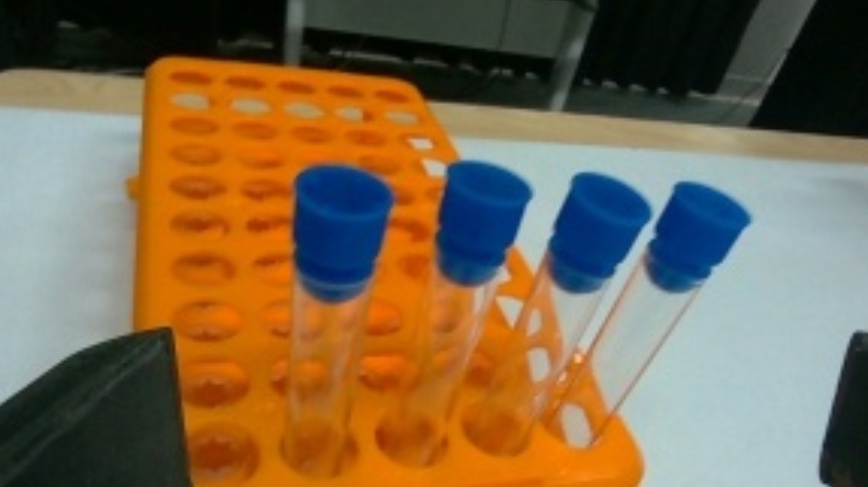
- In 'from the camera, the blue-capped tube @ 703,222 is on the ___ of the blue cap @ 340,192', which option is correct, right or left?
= right
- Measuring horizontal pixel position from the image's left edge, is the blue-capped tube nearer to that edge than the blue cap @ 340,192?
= no
